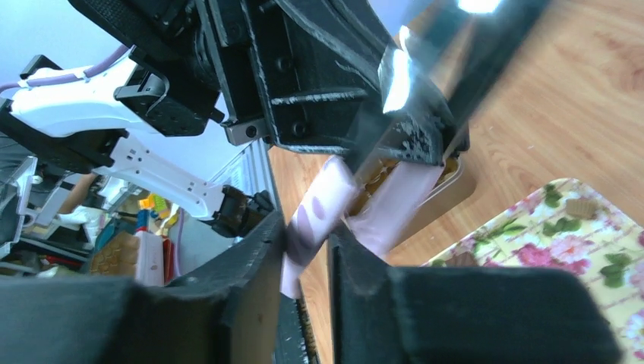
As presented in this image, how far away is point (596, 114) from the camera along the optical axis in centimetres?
39.3

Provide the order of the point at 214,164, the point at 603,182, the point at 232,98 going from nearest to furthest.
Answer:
1. the point at 232,98
2. the point at 603,182
3. the point at 214,164

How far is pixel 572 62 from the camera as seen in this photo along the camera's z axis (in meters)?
0.440

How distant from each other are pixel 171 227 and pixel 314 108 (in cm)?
96.1

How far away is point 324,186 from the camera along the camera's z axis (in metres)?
0.116

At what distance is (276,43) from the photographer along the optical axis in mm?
141

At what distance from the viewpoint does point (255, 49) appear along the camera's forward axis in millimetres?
139

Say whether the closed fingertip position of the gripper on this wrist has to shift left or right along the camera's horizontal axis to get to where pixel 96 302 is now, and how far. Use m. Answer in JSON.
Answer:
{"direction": "left", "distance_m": 0.016}

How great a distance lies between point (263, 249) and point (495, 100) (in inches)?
19.85

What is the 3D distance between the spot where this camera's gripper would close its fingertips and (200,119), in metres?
0.153

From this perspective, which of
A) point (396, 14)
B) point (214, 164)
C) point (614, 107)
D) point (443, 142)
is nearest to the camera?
point (443, 142)

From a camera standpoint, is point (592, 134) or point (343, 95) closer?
point (343, 95)

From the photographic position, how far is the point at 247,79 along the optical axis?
0.516 ft

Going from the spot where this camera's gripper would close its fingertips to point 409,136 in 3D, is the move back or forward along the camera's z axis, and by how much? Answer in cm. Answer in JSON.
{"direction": "back", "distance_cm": 3.7}

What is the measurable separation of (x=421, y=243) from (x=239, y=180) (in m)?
0.548

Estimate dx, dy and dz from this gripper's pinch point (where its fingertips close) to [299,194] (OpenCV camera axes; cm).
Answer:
(-3.4, 1.2, 53.7)

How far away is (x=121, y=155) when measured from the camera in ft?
1.501

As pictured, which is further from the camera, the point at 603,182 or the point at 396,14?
the point at 396,14

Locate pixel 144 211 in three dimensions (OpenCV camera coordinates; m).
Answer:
(-0.567, 0.103, 1.055)

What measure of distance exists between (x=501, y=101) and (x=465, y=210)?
0.179 meters

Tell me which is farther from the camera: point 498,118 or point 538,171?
point 498,118

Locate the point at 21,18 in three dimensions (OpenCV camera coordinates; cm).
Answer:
(-57.3, -31.2, 62.4)

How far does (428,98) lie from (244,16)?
0.085m

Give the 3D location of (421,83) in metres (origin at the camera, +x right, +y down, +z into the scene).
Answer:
(0.035, -0.033, 0.110)

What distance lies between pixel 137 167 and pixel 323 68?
17.38 inches

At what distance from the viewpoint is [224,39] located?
13.8 cm

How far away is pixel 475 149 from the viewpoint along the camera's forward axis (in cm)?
47.5
